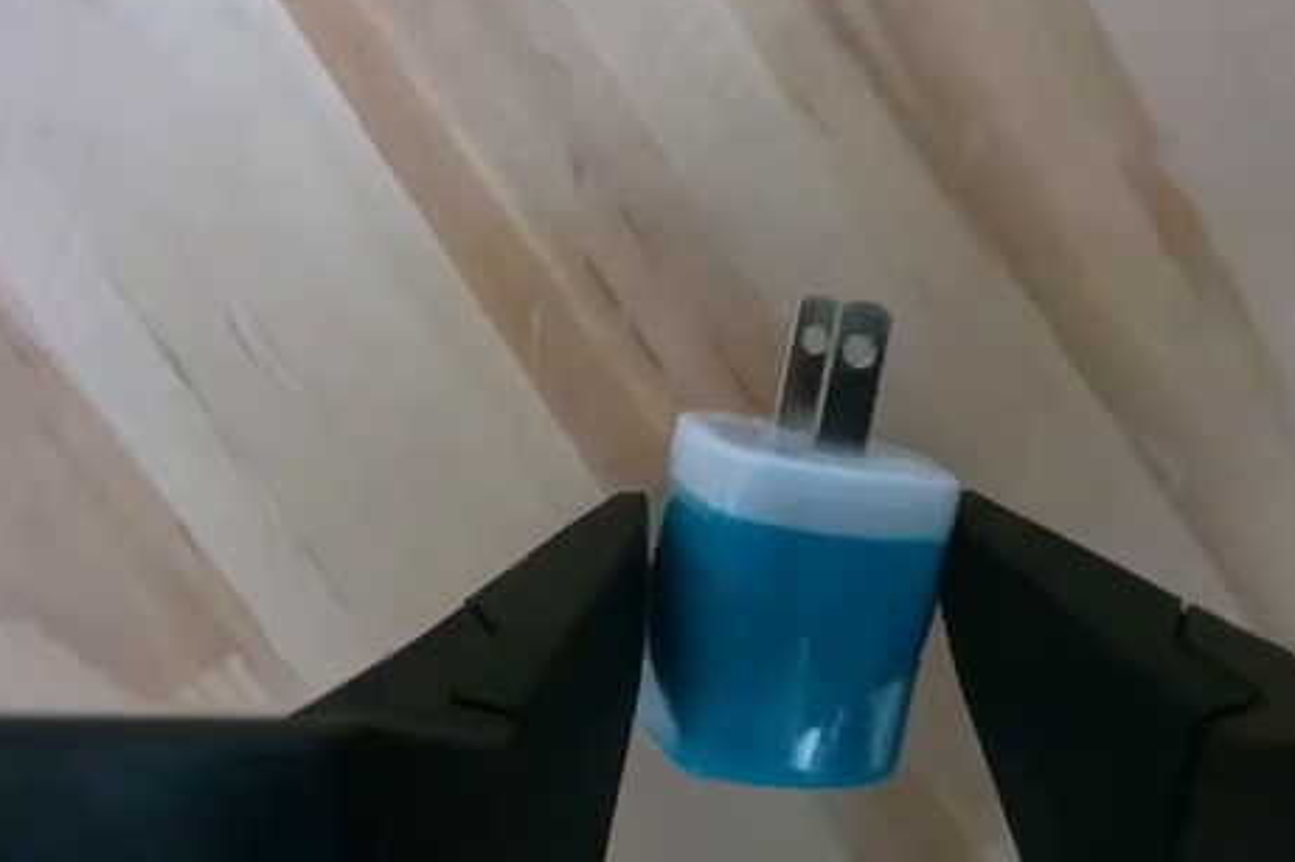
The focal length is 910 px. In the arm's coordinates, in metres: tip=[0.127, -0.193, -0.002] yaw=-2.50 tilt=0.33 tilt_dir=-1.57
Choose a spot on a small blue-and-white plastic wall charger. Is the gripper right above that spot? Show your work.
Small blue-and-white plastic wall charger: at (793, 593)
Where the gripper would land: (799, 523)
Error right in the image ~ -0.006 m
Error up in the image ~ -0.002 m
Image right, in the arm's axes = (cos(yaw), sin(yaw)) = (cos(-2.50), sin(-2.50)) = (-0.801, -0.598)
Image up, in the arm's axes = (-sin(yaw), cos(yaw)) = (0.598, -0.801)
Move = error right * image right + error up * image up = -0.006 * (-0.801, -0.598) + (-0.002) * (0.598, -0.801) = (0.004, 0.005) m
Target = tip + move = (0.127, -0.193) + (0.004, 0.005) = (0.131, -0.188) m
Distance to move = sqrt(0.004**2 + 0.005**2) = 0.006 m
Lined up (within 0.02 m)? 0.006 < 0.02, so yes
